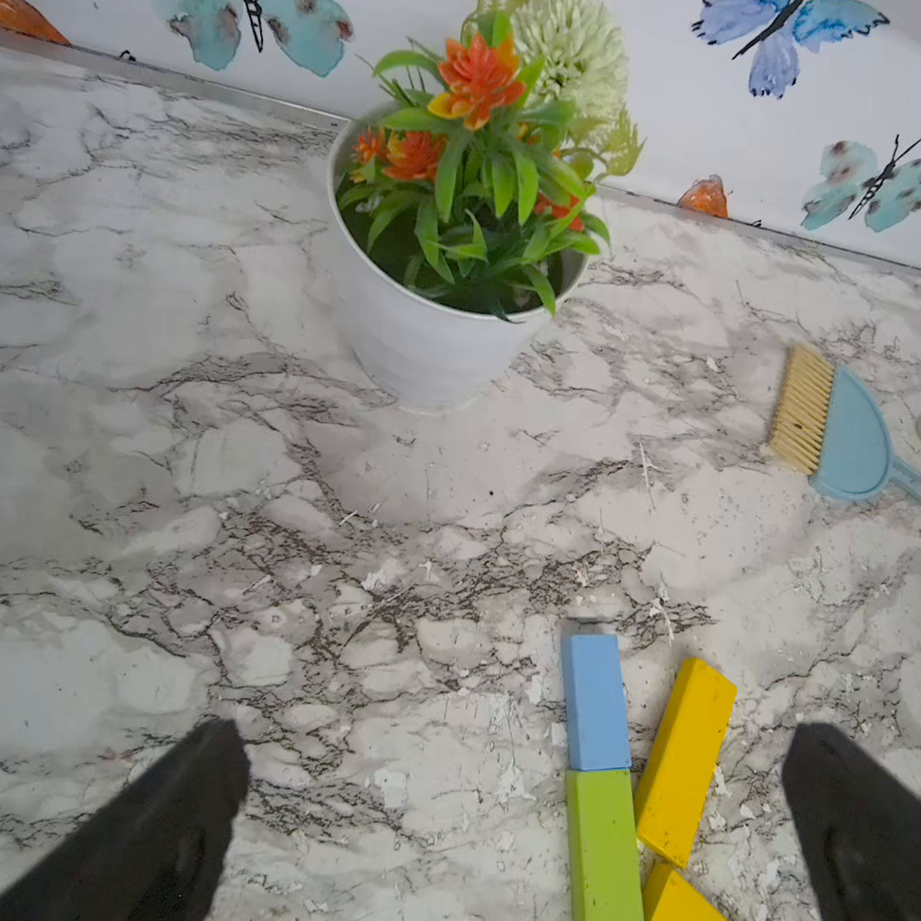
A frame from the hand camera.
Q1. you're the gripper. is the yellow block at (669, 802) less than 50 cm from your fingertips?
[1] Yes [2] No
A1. 1

